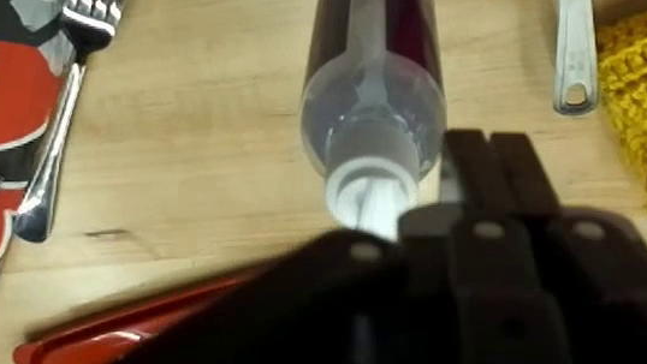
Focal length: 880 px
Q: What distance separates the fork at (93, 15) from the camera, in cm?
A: approximately 40.7 cm
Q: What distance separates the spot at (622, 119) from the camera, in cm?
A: approximately 40.0 cm
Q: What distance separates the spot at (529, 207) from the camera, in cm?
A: approximately 13.7 cm
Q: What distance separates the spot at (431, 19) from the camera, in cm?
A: approximately 31.6 cm
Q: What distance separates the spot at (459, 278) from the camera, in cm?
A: approximately 11.4 cm
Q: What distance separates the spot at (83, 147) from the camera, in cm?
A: approximately 46.5 cm
